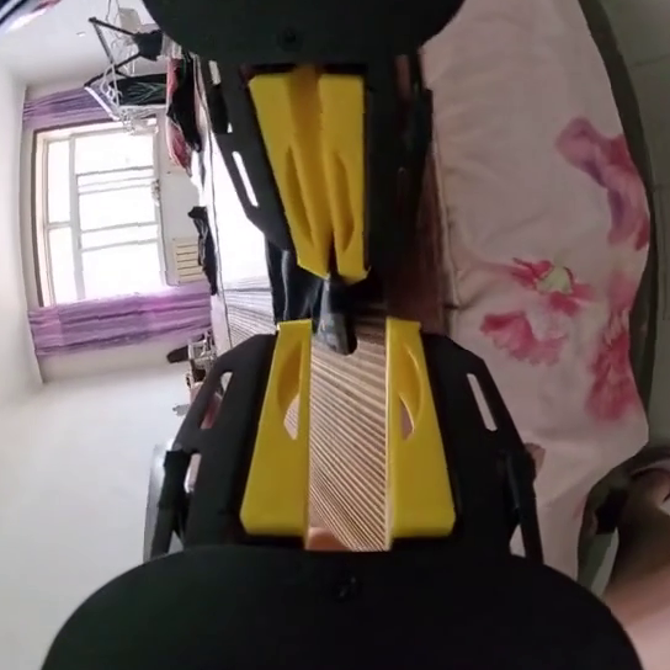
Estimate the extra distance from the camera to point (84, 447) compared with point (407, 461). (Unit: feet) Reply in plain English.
The front-to-back separation from point (407, 461) back to point (84, 447) is 6.8 ft.
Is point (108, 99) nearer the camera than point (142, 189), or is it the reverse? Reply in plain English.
Of the two, point (108, 99) and point (142, 189), the one nearest the camera is point (108, 99).
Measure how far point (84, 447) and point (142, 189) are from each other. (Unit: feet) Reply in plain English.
Taking depth into account, point (84, 447) and point (142, 189) are 9.6 ft apart.
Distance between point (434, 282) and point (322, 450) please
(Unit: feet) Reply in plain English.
The actual distance between point (434, 282) and point (322, 450) is close to 1.1 ft.
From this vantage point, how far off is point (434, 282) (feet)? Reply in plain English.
Seen from the camera, point (434, 282) lies at a depth of 0.9 ft.
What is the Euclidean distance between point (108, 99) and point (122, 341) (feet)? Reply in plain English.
The segment joining point (108, 99) and point (122, 341) has a length of 8.2 ft.
